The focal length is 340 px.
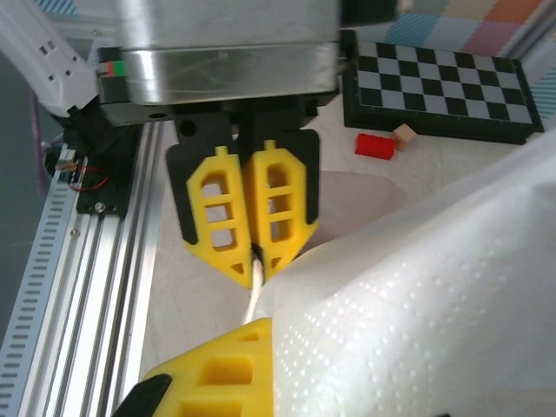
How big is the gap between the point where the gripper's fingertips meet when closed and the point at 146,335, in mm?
410

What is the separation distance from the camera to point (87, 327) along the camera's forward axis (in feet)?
1.442

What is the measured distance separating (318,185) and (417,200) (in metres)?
0.484

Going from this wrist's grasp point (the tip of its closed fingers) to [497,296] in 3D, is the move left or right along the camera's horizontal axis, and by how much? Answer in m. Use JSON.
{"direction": "right", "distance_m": 0.035}

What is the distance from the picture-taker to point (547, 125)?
653 mm

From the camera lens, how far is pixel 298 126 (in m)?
0.131

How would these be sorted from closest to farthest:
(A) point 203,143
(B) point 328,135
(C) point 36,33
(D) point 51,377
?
(A) point 203,143, (C) point 36,33, (D) point 51,377, (B) point 328,135

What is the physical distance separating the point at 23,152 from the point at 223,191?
21.78 inches

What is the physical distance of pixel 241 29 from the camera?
0.068 meters

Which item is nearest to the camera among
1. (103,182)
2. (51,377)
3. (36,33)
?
(36,33)

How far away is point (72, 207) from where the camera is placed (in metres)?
0.502

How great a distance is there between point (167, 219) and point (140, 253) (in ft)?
0.202

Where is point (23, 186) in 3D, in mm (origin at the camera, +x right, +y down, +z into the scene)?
(-380, -35, 512)

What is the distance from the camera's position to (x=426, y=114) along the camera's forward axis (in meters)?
0.594

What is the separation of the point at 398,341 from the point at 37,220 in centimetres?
57.1

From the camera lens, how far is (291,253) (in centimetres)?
14.6

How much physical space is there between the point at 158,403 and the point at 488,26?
33.91 inches

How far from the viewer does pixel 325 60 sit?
0.074 metres

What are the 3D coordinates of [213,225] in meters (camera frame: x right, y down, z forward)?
(-0.023, 0.006, 0.132)

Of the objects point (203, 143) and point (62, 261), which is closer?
point (203, 143)

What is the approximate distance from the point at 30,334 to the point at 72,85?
0.313 m

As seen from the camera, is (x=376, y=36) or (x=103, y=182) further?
(x=376, y=36)

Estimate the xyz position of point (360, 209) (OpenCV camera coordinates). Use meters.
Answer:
(0.139, 0.000, 0.549)

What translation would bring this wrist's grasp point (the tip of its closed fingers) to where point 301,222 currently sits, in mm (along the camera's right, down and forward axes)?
(10, -30, 50)

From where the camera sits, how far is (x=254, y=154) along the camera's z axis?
0.129 meters

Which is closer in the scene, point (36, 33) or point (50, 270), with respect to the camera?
point (36, 33)

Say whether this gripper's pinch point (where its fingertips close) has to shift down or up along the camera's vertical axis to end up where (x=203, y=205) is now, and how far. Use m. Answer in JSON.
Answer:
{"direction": "up", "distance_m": 0.037}
